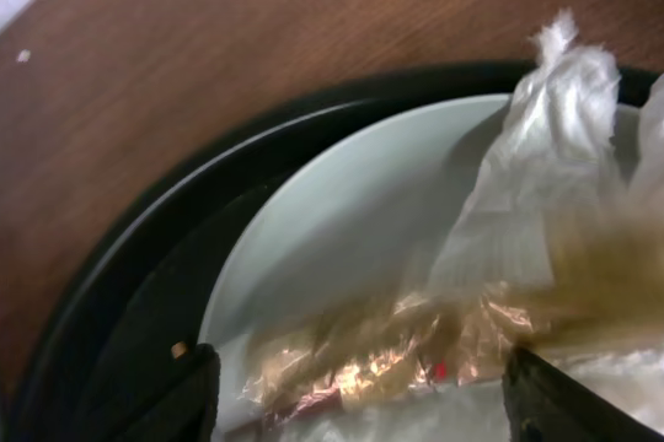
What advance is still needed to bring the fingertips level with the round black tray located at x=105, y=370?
Close to 58 mm.
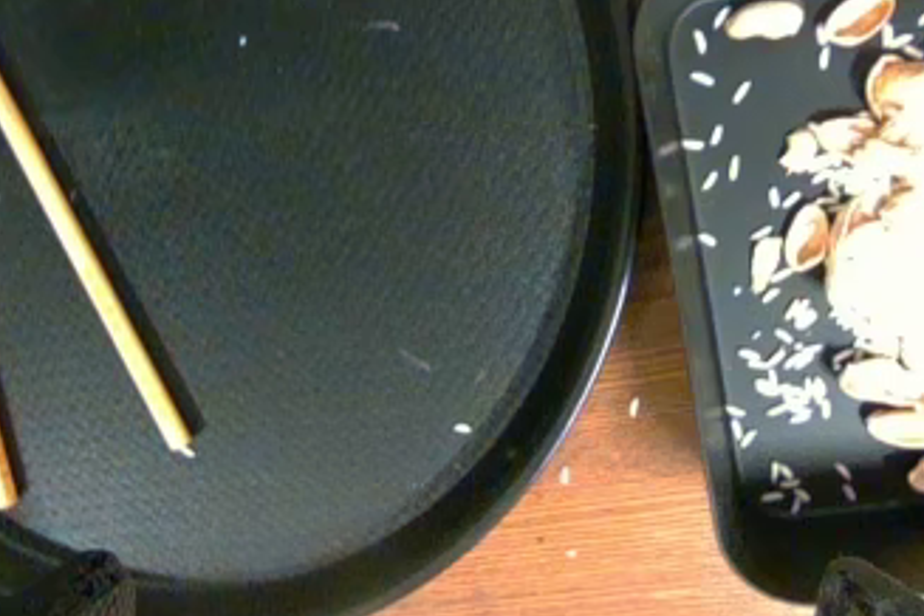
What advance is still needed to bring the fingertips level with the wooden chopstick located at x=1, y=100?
Close to 248 mm.
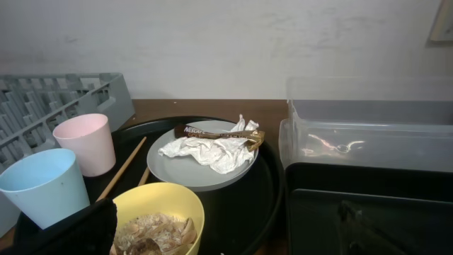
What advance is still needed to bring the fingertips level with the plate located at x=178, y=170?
Close to 240 mm.
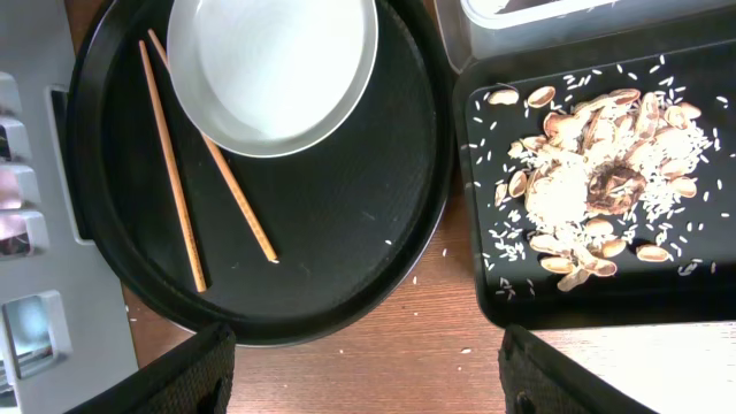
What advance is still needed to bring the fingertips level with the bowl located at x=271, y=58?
Close to 275 mm.
